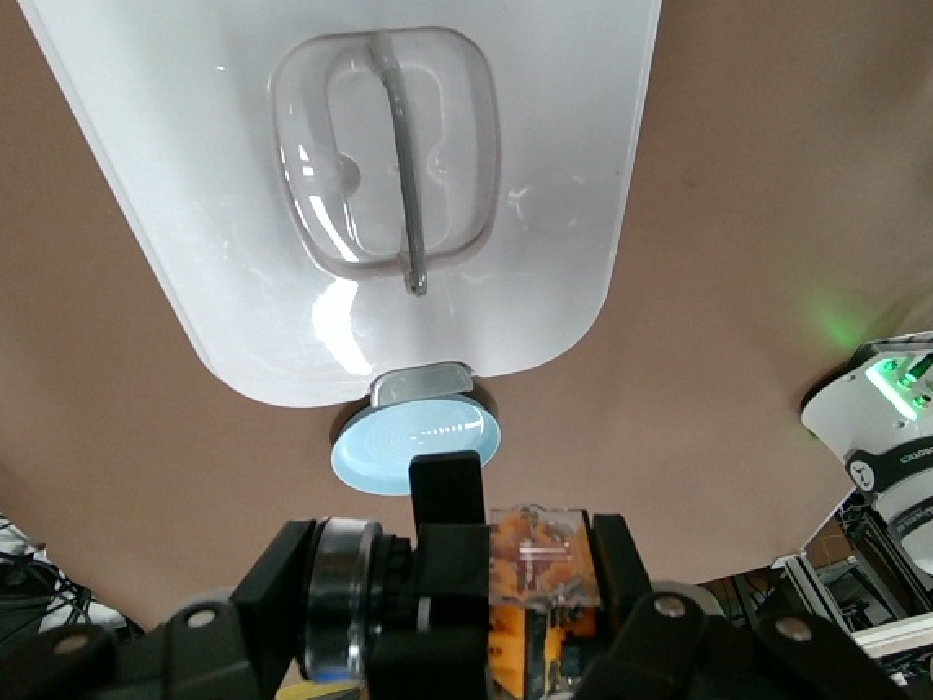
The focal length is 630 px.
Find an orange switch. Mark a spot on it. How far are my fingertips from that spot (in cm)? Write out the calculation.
Where the fingertips would meet: at (452, 540), depth ≈ 16.4 cm
Orange switch: at (532, 571), depth ≈ 13.7 cm
Forward = object depth - fingertip depth = 13.7 - 16.4 = -2.7 cm
Right of the fingertips ≈ 1.9 cm
Down from the fingertips ≈ -0.3 cm
Distance = sqrt(forward^2 + right^2 + down^2) = sqrt((-2.7)^2 + 1.9^2 + (-0.3)^2) = 3.3 cm
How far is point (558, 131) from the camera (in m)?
0.291
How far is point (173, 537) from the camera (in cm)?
73.4
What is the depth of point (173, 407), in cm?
58.1
